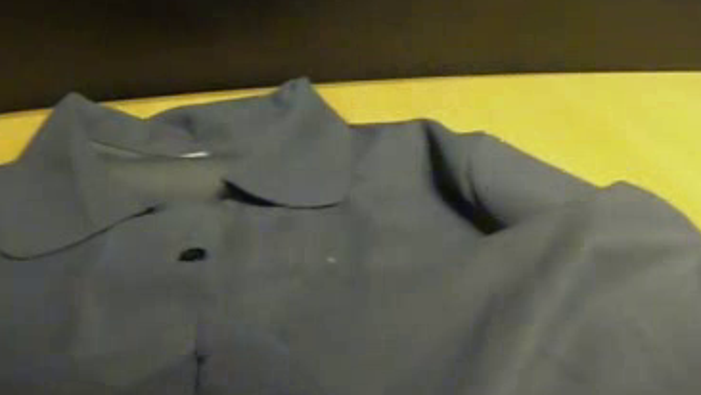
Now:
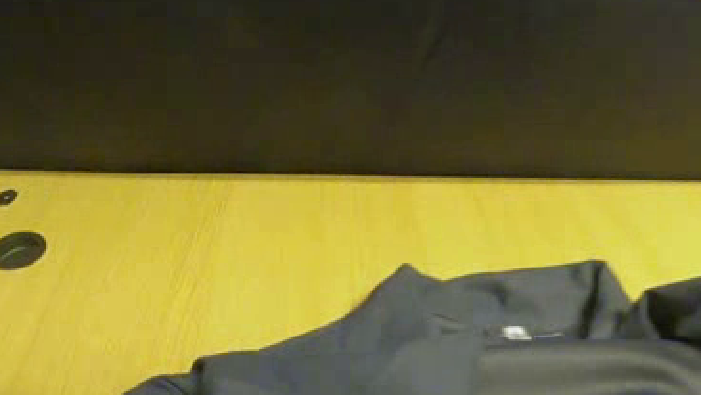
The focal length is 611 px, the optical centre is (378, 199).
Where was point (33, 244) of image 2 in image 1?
out of view
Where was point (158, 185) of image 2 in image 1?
out of view
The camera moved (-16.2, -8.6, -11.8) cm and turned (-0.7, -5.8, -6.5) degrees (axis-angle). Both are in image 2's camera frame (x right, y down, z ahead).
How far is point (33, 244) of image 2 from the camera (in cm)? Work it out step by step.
In image 1: out of view, so can't triangulate
Depth ≈ 44.8 cm
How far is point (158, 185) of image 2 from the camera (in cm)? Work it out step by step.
In image 1: out of view, so can't triangulate
Depth ≈ 53.7 cm
